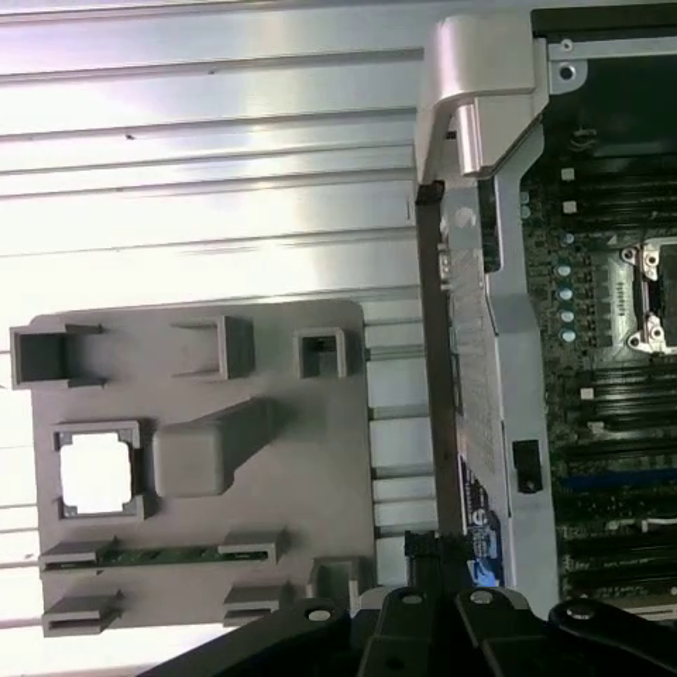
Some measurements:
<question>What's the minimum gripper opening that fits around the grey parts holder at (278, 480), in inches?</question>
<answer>Best guess: 9 inches.</answer>
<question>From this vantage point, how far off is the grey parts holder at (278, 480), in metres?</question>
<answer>Looks like 0.37 metres.</answer>
